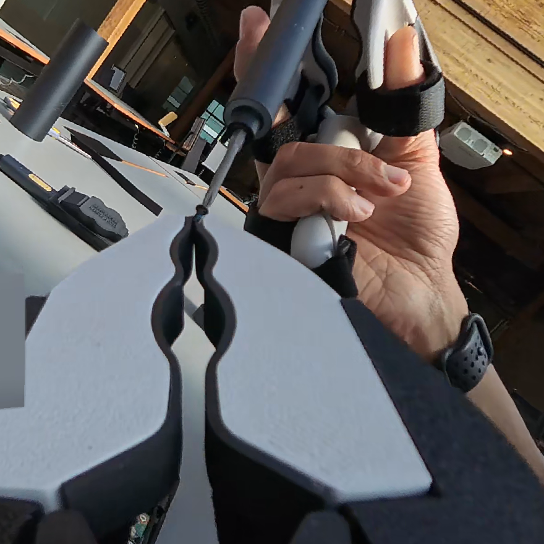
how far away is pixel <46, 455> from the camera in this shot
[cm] 6.3 cm
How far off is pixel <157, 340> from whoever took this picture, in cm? 8.4 cm
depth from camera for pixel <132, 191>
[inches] 38.4 in
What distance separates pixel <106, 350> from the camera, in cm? 8.0 cm
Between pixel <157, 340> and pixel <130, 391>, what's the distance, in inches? 0.5 in
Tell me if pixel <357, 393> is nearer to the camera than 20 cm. Yes
